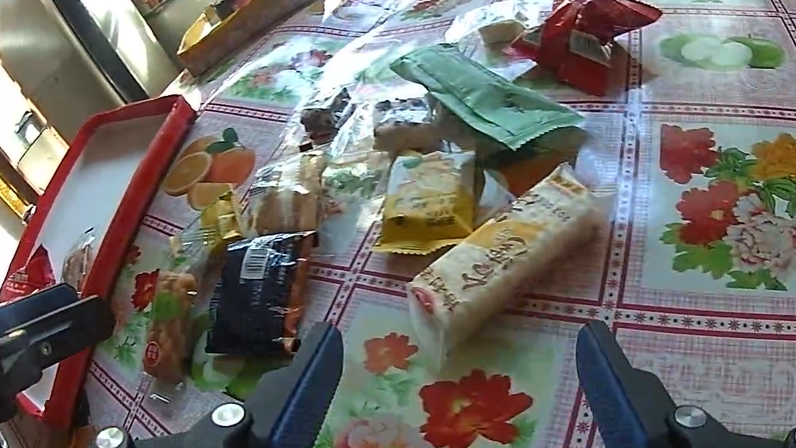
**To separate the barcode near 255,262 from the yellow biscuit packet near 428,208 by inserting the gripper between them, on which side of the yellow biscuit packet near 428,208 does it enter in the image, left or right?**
left

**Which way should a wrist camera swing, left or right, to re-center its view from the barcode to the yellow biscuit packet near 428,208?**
right

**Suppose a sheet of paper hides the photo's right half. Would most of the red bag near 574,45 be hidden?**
yes

